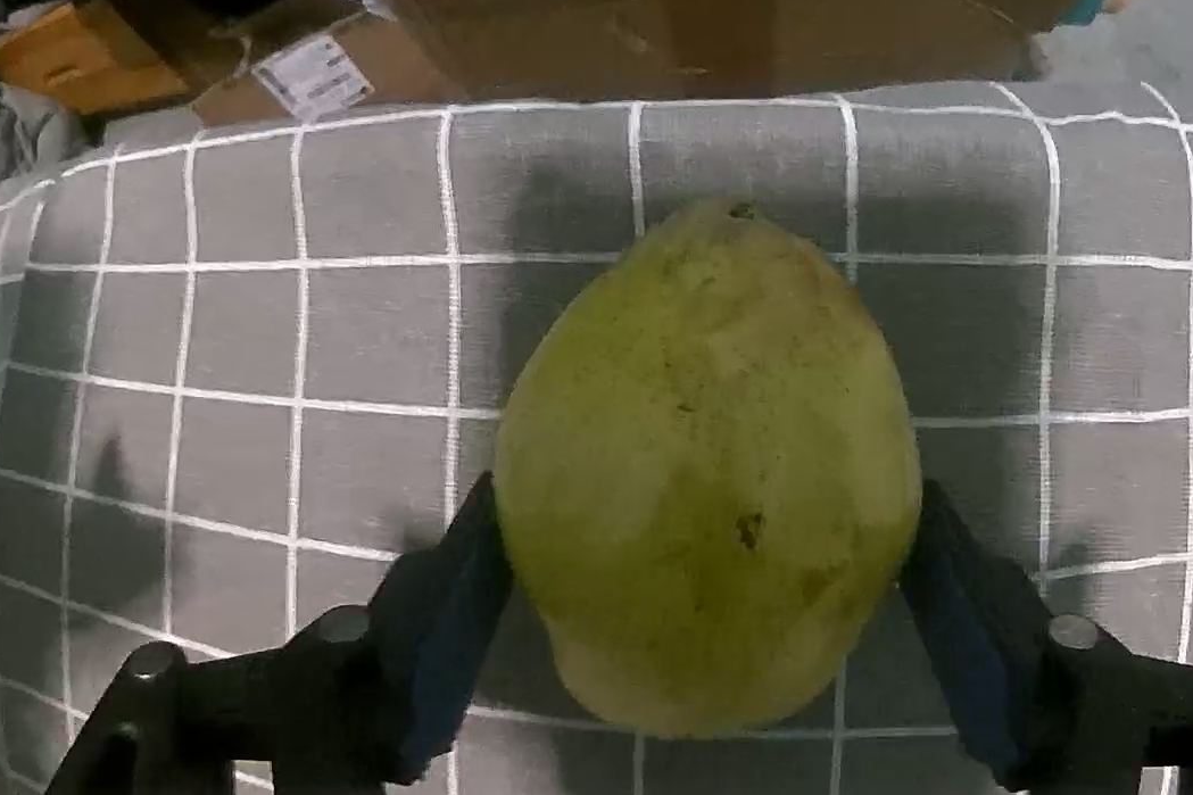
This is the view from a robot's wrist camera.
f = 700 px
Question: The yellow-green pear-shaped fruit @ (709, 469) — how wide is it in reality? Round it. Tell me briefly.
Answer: Maybe 6 cm.

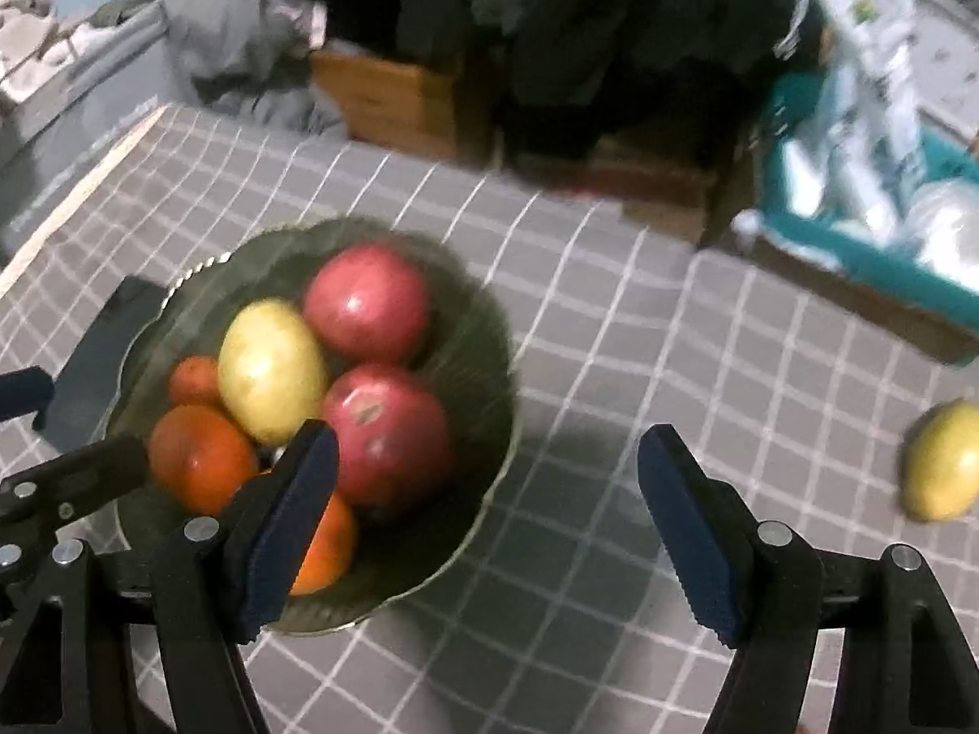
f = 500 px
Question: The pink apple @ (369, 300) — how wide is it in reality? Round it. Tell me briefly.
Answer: Maybe 6 cm.

